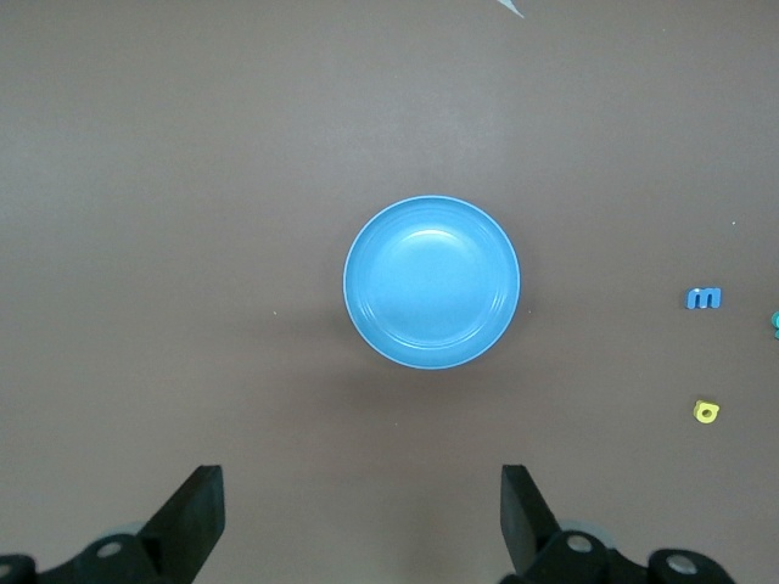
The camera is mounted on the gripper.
the empty blue plate z distance from camera: 55 cm
the empty blue plate - width: 20 cm
